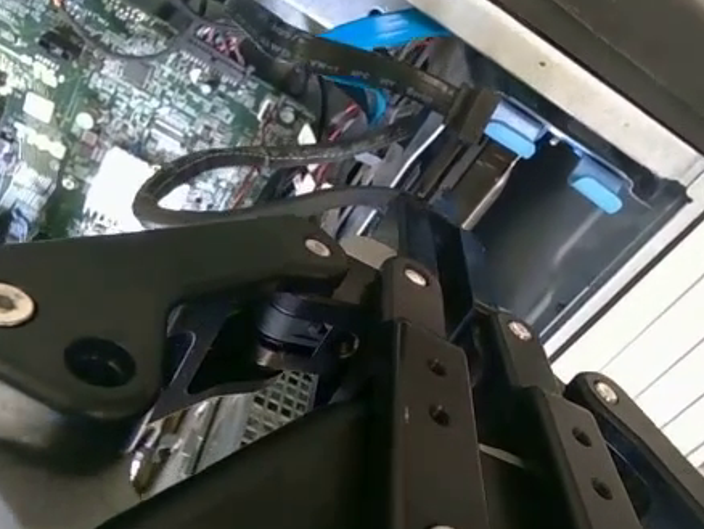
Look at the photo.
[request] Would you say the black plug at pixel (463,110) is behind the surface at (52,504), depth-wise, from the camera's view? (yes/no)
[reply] Yes
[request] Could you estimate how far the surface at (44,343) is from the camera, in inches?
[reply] Approx. 2.8 inches
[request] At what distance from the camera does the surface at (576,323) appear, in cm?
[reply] Approx. 19.6 centimetres
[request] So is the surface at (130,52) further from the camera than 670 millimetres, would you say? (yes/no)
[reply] No
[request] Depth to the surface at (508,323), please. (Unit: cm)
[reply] Approx. 12.9 centimetres
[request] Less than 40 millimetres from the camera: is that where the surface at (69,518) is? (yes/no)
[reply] No
